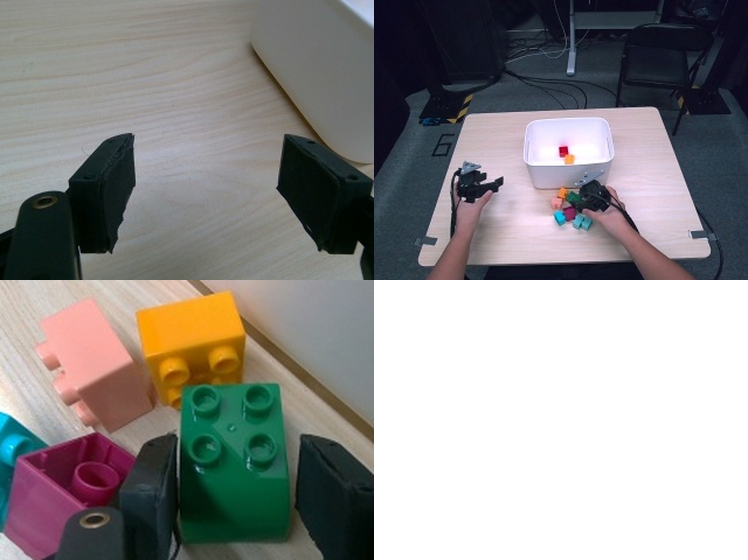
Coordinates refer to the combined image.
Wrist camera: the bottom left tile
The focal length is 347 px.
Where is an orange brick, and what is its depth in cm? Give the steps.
Position in the image: (189, 336)
Opposite edges: (144, 362), (245, 340)
Span in the image = sqrt((245 - 144)^2 + (362 - 340)^2) = 103 px
Real span ≈ 3.1 cm
Distance = focal length * real span / span in the image = 347 * 3.1 / 103 = 10.4 cm
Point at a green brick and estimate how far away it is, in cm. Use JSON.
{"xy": [233, 446], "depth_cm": 9.6}
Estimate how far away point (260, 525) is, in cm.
10.0
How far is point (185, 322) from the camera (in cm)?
10.6
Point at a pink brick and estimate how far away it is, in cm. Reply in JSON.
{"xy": [93, 368], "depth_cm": 10.2}
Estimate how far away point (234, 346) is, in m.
0.106
